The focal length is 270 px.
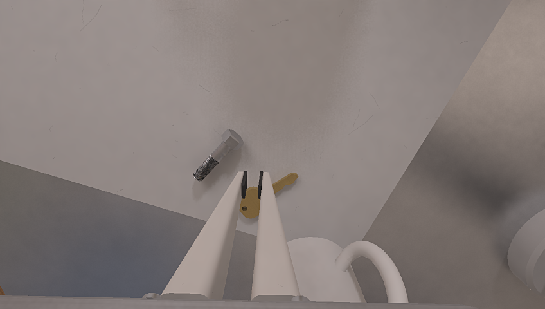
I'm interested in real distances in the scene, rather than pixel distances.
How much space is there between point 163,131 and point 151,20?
0.217 feet

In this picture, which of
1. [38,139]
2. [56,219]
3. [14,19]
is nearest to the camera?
[14,19]

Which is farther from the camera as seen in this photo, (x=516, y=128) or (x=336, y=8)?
(x=516, y=128)

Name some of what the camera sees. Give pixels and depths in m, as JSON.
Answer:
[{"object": "bolt", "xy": [219, 153], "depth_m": 0.179}, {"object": "key", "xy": [253, 196], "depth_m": 0.199}]

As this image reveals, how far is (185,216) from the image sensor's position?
0.21m

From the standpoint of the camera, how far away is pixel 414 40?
0.547 feet

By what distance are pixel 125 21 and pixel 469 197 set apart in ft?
0.87

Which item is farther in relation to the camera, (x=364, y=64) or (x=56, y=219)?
(x=56, y=219)

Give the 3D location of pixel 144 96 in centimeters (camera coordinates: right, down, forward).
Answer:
(-8.0, -3.6, 17.3)

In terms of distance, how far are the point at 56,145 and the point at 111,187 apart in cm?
4.3

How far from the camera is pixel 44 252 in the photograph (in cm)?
21.5

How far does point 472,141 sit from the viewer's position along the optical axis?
0.19 m

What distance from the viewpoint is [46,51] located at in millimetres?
161

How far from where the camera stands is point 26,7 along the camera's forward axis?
15.3 cm

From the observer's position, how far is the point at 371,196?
0.679ft

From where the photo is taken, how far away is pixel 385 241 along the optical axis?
0.22m

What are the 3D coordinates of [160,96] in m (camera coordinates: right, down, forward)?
(-0.071, -0.036, 0.174)
